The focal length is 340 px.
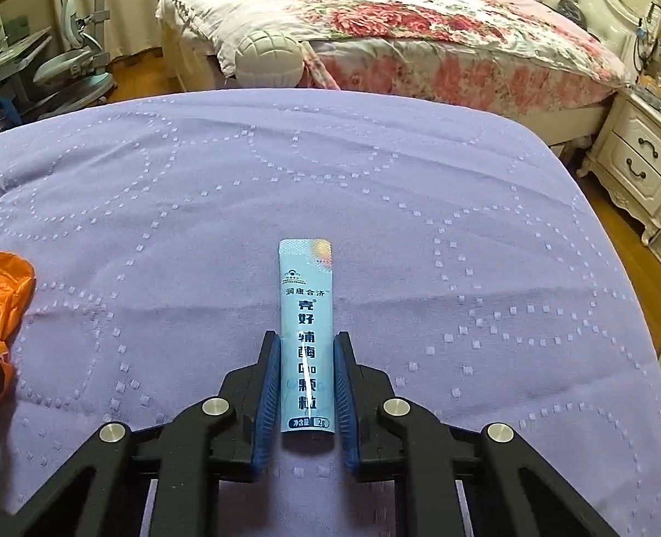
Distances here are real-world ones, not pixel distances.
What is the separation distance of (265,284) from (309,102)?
0.553 ft

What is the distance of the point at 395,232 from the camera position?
0.539ft

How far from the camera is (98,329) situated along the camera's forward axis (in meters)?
0.120

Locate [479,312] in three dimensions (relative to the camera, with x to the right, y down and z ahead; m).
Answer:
(0.066, 0.020, 0.139)

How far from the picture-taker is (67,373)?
4.19 inches

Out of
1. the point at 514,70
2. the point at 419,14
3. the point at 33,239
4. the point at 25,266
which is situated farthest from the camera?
the point at 514,70

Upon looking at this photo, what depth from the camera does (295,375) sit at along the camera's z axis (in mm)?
110

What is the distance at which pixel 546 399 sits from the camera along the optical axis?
0.375 ft

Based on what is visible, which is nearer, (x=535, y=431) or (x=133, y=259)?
(x=535, y=431)

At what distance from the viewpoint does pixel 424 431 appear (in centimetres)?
7.0

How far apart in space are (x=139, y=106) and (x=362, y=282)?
0.249 meters

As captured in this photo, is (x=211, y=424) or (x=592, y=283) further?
(x=592, y=283)

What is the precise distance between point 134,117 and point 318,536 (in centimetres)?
29.8

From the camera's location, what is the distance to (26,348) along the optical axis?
108 millimetres

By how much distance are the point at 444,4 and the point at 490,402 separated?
3.409ft

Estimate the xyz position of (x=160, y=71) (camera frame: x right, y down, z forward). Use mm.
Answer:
(-1145, -1356, 1825)

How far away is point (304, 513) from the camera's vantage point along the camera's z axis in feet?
0.294

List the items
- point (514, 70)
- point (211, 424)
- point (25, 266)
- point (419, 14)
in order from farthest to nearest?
point (514, 70) > point (419, 14) > point (25, 266) > point (211, 424)

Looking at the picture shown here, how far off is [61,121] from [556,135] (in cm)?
137.7

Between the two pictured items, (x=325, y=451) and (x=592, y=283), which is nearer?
(x=325, y=451)

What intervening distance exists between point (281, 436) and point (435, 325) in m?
0.075

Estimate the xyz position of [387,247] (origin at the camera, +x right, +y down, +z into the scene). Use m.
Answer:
(0.027, -0.010, 0.158)

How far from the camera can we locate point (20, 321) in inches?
4.55
